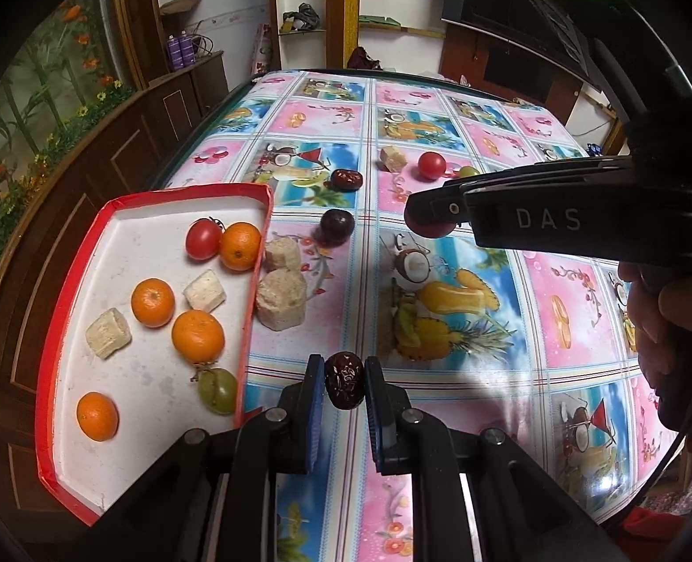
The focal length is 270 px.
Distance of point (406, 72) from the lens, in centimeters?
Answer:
116.6
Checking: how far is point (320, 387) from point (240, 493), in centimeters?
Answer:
5.5
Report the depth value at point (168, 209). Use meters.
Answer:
0.222
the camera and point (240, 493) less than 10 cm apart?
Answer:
Yes.
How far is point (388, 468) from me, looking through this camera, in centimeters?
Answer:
6.1
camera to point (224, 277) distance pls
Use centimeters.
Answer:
19.2
